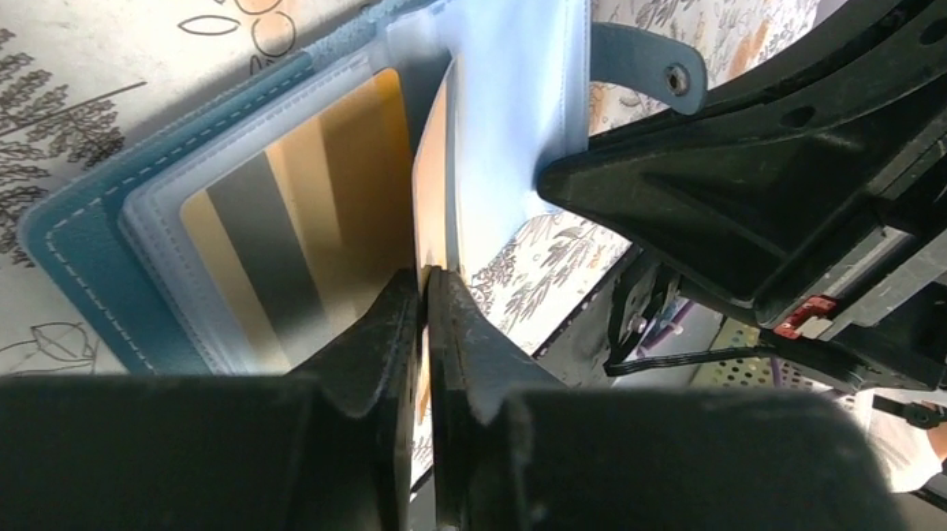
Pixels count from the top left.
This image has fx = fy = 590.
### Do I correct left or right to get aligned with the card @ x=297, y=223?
left

